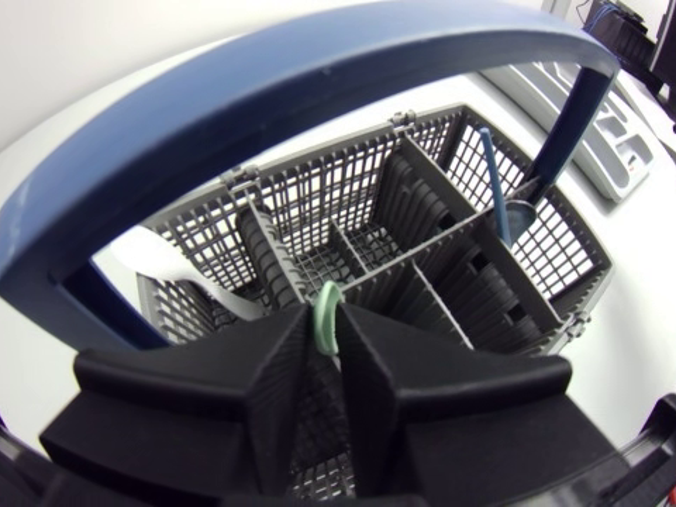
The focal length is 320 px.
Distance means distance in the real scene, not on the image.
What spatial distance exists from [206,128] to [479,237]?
6.23 inches

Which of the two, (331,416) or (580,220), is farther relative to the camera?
(331,416)

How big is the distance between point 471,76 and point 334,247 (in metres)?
0.410

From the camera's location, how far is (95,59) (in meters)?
0.355

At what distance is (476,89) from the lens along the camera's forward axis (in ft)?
1.345

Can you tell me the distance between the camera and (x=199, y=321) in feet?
0.562

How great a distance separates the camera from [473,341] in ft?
0.623

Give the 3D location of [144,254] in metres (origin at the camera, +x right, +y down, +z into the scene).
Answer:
(-0.082, 0.002, 0.118)

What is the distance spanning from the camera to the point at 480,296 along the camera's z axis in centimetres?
17.0

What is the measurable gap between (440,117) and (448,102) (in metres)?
0.245

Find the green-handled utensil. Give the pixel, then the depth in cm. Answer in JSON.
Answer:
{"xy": [327, 310], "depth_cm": 10.0}

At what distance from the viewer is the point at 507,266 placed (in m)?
0.150

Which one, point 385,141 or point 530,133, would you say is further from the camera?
point 530,133

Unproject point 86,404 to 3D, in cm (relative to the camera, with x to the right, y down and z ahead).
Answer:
(-3.6, 2.3, 3.1)

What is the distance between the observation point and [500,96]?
1.340 ft

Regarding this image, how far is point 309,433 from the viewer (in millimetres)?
189

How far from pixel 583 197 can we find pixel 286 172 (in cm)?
38.2

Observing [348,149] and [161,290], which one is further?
[348,149]
